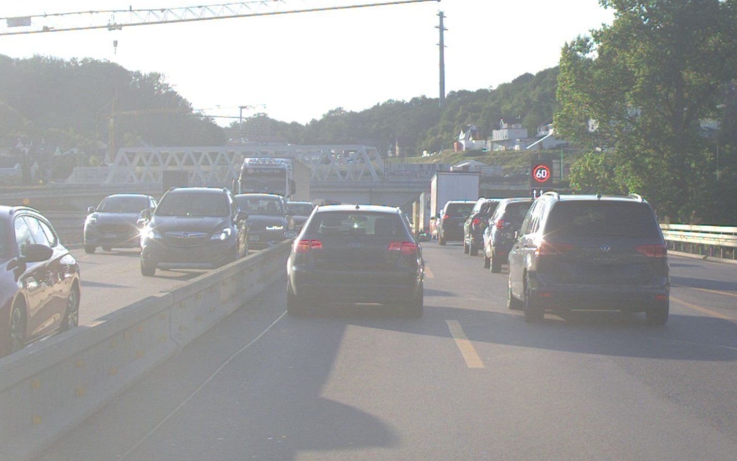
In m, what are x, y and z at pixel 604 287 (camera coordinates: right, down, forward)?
(2.79, 0.66, 21.80)

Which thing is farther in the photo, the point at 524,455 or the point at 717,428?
the point at 717,428

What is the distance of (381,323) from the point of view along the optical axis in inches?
866

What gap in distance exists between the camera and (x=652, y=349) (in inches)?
738

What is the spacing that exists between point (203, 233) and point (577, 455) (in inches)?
940

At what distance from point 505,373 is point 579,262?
6117 mm

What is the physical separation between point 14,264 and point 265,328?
5163 mm

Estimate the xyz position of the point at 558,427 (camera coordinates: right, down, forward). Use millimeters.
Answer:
(1266, 1302, 12300)

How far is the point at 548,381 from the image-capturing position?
602 inches

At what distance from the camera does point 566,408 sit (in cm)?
1344

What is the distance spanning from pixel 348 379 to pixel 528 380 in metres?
1.51

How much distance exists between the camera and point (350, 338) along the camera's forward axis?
19.5 m

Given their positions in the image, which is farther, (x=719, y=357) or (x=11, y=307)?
(x=719, y=357)

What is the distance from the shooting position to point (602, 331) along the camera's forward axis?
21.2 metres

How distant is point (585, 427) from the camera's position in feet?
40.5

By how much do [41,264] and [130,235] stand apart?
32353 mm

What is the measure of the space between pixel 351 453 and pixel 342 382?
4.05m

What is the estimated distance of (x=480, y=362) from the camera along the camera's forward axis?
667 inches

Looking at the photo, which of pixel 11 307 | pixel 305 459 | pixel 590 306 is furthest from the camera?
pixel 590 306

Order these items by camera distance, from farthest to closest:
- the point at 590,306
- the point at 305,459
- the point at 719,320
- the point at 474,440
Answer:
the point at 719,320 > the point at 590,306 > the point at 474,440 > the point at 305,459

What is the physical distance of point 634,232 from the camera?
2182cm

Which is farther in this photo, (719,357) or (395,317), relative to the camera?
(395,317)

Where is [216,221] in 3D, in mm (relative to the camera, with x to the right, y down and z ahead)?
(-2807, -161, 34360)
